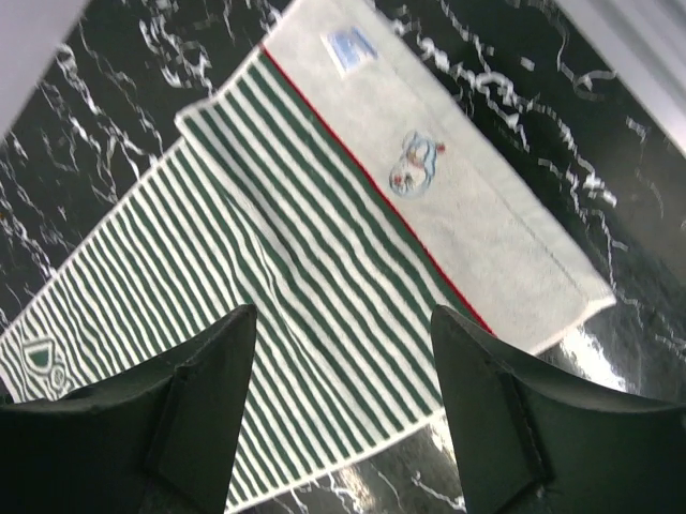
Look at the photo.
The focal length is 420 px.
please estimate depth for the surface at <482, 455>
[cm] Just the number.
9.5
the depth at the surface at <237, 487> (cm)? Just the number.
45.5
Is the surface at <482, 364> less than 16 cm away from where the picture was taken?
yes
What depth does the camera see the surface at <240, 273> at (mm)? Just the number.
411
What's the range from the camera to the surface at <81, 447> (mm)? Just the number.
53
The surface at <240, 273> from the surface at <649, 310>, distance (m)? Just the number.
0.338
